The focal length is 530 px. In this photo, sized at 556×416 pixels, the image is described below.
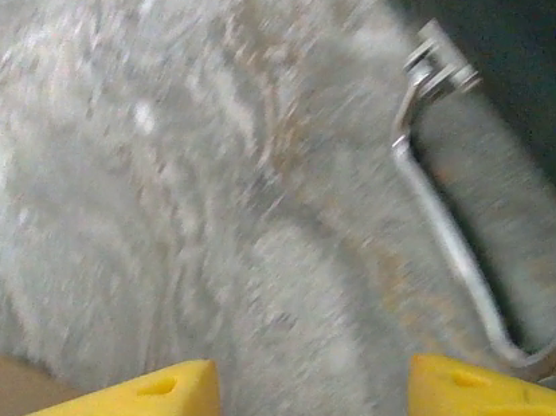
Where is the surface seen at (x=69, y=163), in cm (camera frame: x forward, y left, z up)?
(35.0, 13.6, 3.0)

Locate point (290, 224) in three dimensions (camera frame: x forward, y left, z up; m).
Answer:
(0.219, -0.005, -0.007)

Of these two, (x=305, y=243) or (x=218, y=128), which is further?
(x=218, y=128)

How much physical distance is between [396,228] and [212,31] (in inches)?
7.38

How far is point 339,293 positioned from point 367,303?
1.3 centimetres

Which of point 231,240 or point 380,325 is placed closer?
point 380,325

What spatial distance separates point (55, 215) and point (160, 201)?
9.7 cm

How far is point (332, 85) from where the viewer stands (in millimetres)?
236

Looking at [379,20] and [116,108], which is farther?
[116,108]

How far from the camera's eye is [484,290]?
0.152m

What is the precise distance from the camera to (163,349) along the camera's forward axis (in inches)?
9.19

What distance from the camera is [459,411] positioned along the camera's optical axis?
2.76 inches

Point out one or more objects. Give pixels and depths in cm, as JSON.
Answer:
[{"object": "metal handle", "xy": [455, 226], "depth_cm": 16.6}]

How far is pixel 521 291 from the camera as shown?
154 mm

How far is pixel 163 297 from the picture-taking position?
247mm

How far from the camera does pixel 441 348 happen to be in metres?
0.163

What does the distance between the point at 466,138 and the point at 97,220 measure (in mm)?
210

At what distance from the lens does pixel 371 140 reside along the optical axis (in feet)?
0.692
